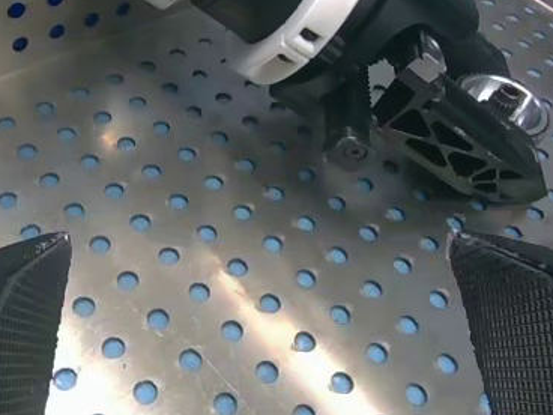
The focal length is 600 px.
Operator: how far the surface at column 343, row 363 from the surface at column 391, row 271
I need it in metres. Digits only.
Robot: 0.040
Operator: How far back from the lens is the surface at column 435, row 349, in metres? Digits only.
Robot: 0.196
Operator: please estimate depth for the surface at column 391, row 271
I need it in metres. Digits only.
Robot: 0.208
Operator: Please identify which of the surface at column 386, row 397 and the surface at column 520, row 253 is nearest the camera.
Robot: surface at column 520, row 253
Operator: From where this photo was taken, how far away is the surface at column 187, row 238, in metres? Digits only.
Robot: 0.193
Operator: please estimate depth for the surface at column 131, row 318
I need it in metres. Digits only.
Robot: 0.172
Operator: is the camera less than 0.36 meters away from the surface at column 343, row 363
Reply YES or NO.
Robot: YES
